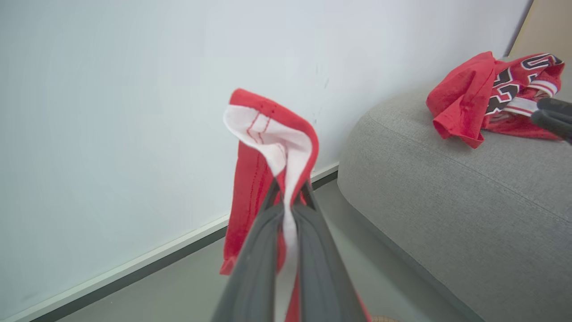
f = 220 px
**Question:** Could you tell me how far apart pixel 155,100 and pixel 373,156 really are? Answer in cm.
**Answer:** 40.5

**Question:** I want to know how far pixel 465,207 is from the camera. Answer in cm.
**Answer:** 32.0

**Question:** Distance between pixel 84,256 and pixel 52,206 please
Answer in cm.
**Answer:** 13.4

